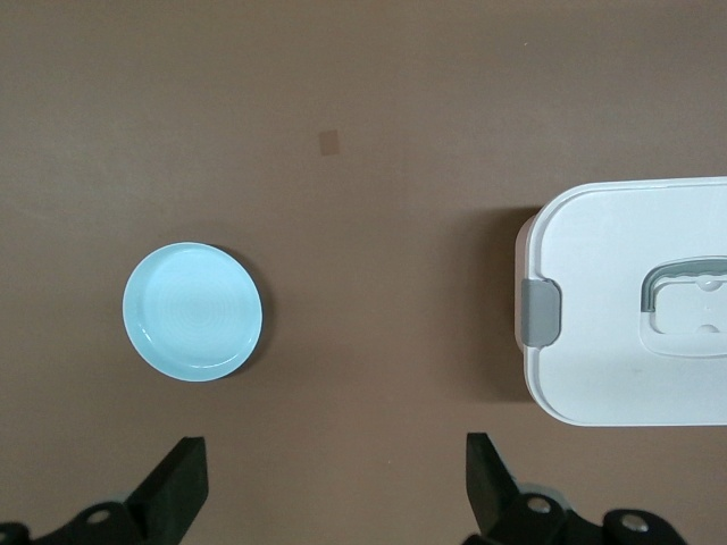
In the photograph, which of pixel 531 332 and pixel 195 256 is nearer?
pixel 531 332

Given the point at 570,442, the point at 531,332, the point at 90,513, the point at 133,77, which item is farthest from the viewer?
the point at 570,442

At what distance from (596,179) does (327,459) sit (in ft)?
1.667

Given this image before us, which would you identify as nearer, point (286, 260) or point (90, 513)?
point (90, 513)

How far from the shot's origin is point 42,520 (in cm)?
64.2

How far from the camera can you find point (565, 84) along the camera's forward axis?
528 mm

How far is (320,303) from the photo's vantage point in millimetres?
579

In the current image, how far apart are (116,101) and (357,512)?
637 millimetres

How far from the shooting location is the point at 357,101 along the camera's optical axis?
542mm

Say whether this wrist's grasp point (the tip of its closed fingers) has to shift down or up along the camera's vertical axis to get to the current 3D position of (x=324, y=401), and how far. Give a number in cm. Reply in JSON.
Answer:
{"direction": "down", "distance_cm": 10.6}

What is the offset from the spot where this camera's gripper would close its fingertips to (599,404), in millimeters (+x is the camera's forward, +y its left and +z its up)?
(257, -234, -61)

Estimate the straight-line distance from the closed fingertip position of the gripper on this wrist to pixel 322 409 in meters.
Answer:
0.452

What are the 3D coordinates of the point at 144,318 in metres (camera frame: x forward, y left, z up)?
(0.588, 0.298, -0.055)

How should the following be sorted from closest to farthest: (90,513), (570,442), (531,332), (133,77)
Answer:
(90,513)
(531,332)
(133,77)
(570,442)

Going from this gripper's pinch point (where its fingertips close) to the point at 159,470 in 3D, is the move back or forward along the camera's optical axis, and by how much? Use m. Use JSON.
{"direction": "back", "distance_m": 0.039}

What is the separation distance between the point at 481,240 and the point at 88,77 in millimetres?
539

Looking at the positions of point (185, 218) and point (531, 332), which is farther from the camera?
point (185, 218)

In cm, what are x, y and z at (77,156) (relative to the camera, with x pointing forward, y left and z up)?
(56.7, 37.6, 15.8)

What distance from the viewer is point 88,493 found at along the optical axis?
0.633m

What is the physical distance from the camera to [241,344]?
1.911ft

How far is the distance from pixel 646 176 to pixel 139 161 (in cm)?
64.0

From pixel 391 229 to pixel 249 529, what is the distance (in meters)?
0.473

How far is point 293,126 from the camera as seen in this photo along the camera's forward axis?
54.9 centimetres

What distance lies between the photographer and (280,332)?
586mm

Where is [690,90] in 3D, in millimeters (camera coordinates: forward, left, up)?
(522, -386, 224)

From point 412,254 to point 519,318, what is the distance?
6.67 inches

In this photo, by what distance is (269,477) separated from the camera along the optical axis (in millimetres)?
616
